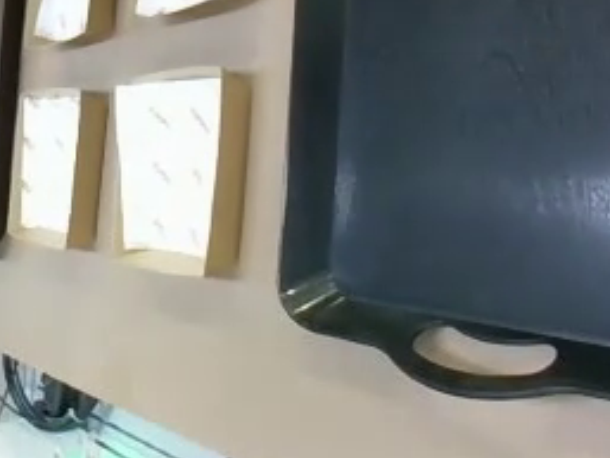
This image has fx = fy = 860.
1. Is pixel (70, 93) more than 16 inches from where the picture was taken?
Yep.
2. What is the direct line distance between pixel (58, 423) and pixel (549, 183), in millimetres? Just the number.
810
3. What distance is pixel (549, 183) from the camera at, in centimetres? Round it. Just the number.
41
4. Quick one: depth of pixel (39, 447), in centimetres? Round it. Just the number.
104
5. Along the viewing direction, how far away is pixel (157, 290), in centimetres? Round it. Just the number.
67
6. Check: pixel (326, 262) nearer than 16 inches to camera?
Nope.
